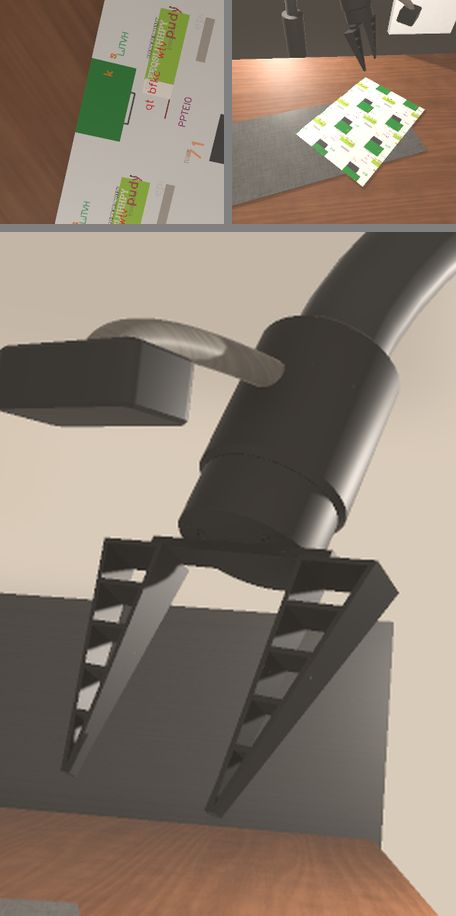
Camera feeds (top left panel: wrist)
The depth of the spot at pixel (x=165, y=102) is 234 mm.
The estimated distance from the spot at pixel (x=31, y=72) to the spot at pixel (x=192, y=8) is 94 mm.
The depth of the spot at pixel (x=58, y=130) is 244 mm.
